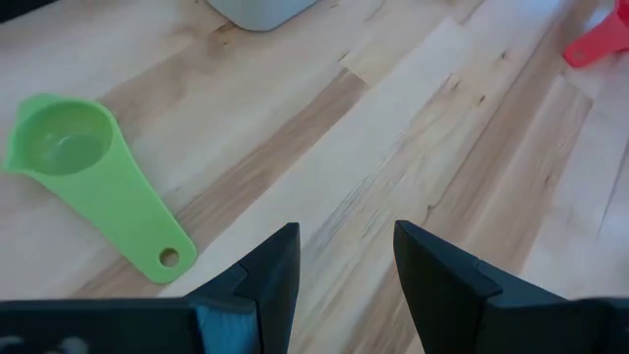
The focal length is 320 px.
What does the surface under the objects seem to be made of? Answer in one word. Wood
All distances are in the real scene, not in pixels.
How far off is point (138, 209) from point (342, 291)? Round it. 6 in
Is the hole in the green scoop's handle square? No, the hole in its handle is round.
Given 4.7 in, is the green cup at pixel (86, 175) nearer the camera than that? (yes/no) No
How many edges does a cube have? A cube has 12 edges.
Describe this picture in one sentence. A green scoop lies on a wood-patterned surface in front of two dark gripper fingers, with a pale object and a red object partly visible at the edges.
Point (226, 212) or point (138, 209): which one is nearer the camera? Point (138, 209)
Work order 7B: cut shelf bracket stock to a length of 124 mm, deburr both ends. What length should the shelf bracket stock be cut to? 124 mm
